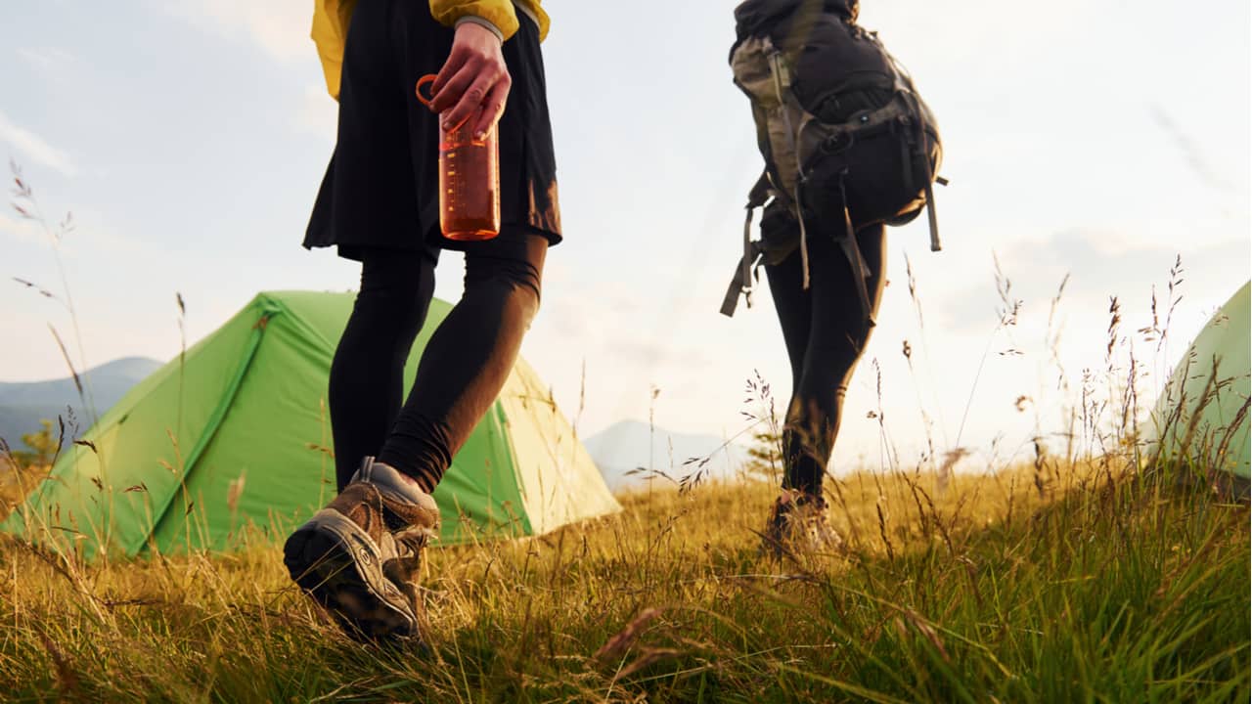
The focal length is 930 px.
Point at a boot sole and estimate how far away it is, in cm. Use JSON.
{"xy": [347, 576], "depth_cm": 103.8}
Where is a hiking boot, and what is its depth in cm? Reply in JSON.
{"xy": [367, 552], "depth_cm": 105.9}
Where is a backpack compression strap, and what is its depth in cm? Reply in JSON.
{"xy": [749, 252], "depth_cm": 214.1}
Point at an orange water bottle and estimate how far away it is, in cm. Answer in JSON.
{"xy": [468, 178], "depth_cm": 125.2}
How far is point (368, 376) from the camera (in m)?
1.38
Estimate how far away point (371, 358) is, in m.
1.39
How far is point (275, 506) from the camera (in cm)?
289.9
